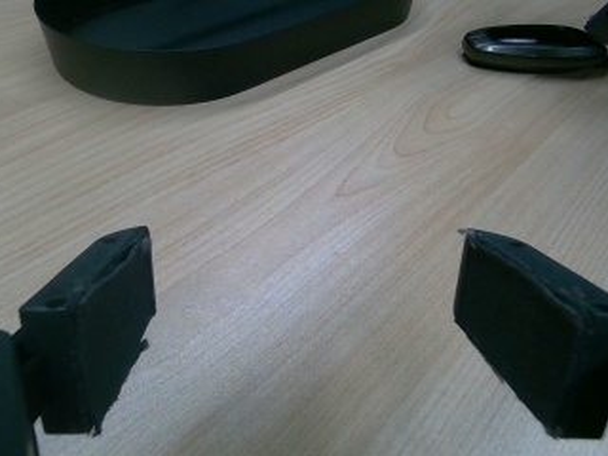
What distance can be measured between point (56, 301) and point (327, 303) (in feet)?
0.334

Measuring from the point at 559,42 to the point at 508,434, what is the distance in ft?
0.849

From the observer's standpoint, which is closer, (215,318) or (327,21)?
(215,318)

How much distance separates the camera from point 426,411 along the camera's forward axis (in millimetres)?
130

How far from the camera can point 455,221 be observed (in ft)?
0.610

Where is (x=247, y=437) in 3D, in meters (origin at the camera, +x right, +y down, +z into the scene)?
(-0.016, 0.061, 0.118)

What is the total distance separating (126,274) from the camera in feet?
0.257

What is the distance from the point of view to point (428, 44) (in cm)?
30.5

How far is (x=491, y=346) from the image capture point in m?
0.086

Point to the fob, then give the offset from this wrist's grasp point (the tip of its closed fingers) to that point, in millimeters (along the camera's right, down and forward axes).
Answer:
(534, 46), offset (148, -124, 164)

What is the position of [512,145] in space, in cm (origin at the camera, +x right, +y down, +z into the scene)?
(11.0, -4.4, 22.9)

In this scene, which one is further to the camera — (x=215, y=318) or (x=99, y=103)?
(x=99, y=103)

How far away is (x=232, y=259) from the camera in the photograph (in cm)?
15.9

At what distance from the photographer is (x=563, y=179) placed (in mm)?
214

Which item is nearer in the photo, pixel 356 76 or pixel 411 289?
pixel 411 289

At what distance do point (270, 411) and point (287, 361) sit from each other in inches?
0.65

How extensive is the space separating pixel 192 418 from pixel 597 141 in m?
0.249

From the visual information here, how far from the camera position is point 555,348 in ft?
0.231
